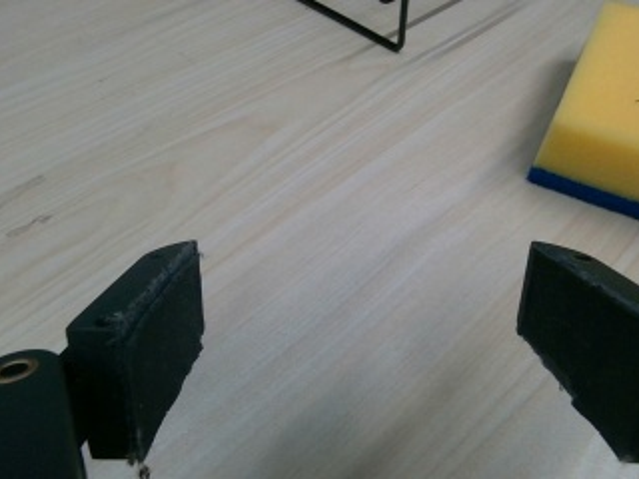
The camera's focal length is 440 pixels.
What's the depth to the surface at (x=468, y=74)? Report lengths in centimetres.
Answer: 24.0
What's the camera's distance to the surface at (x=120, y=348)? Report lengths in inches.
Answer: 2.5
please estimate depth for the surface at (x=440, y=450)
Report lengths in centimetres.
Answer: 13.0
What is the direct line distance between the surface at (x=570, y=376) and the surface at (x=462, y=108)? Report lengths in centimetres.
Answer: 17.0
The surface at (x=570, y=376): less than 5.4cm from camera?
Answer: no
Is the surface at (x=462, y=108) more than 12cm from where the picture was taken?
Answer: yes
